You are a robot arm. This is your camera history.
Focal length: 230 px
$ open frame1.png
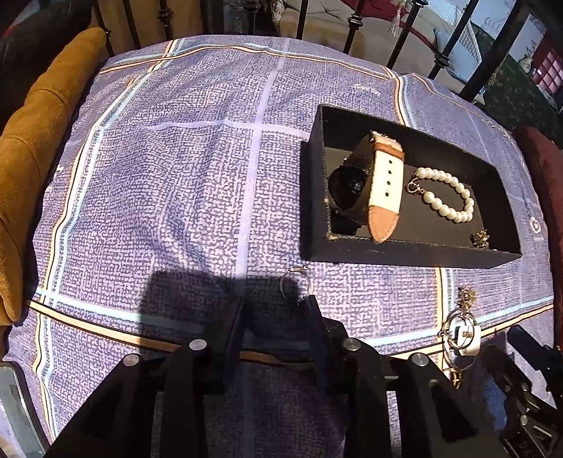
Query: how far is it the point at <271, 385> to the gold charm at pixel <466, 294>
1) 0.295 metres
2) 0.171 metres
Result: 2
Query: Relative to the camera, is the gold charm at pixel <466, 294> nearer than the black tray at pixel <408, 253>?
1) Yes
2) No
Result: 2
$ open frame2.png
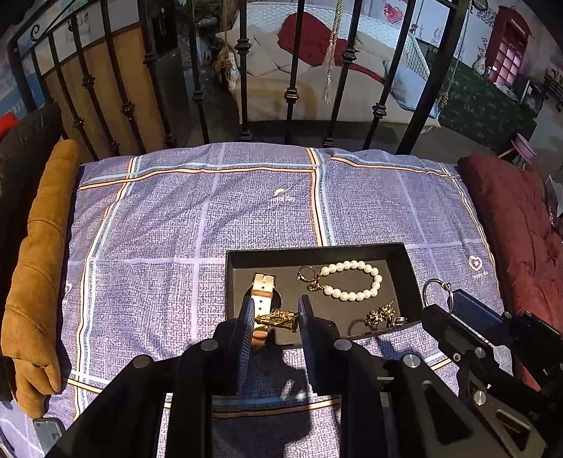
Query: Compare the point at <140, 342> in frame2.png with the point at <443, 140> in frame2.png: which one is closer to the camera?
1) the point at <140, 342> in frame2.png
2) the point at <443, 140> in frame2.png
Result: 1
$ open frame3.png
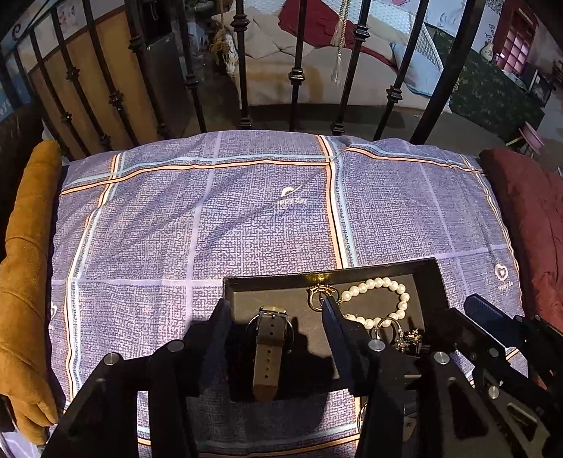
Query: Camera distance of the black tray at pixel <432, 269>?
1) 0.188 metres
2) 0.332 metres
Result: 1
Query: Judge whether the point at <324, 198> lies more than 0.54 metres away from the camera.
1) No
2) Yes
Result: 1
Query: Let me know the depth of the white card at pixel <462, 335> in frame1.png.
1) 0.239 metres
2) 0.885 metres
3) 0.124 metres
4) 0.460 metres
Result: 3
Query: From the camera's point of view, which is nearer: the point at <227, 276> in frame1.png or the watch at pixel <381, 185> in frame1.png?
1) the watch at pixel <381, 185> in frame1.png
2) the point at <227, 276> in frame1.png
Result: 1
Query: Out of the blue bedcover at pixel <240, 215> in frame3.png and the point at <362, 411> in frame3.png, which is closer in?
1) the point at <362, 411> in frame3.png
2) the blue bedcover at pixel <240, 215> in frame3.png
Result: 1
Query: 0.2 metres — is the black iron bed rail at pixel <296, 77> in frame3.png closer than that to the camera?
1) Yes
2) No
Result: 2
